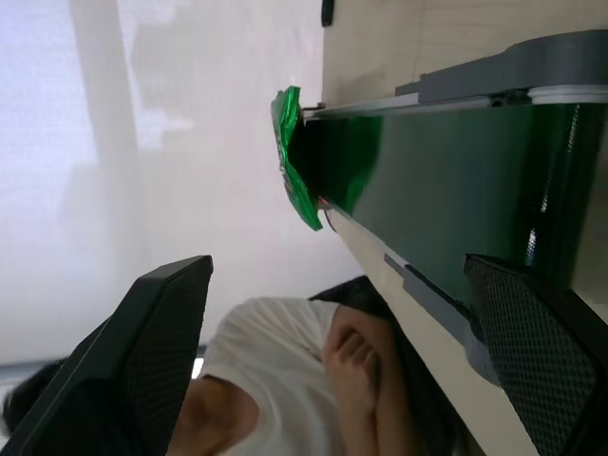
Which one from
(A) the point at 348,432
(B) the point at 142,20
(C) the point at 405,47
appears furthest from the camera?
(B) the point at 142,20

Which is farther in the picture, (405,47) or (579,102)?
(405,47)

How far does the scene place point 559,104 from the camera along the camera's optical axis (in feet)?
0.321

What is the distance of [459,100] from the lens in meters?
0.132

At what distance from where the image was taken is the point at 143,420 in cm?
6.3

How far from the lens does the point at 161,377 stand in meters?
0.069

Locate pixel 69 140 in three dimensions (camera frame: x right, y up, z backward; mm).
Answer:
(-508, 199, -807)

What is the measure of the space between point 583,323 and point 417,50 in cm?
32.7

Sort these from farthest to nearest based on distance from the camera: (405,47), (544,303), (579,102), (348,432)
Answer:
1. (348,432)
2. (405,47)
3. (579,102)
4. (544,303)

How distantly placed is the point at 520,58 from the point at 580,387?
0.086m

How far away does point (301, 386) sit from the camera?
0.613 metres

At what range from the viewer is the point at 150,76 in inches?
30.48

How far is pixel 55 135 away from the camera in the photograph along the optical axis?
796mm

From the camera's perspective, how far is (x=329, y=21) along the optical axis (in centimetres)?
60.4

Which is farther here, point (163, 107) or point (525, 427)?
point (163, 107)

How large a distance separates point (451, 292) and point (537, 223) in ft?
0.144

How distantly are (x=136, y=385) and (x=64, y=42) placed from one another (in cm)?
88.6

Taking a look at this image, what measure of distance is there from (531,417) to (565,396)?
0.041 ft

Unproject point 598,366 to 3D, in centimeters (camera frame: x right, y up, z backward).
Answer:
(4.6, -2.1, -5.8)

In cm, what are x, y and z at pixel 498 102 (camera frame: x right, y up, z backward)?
(6.2, 4.1, -11.8)

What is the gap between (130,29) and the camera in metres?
0.725

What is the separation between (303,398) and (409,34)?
1.729ft

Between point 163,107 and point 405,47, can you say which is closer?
point 405,47
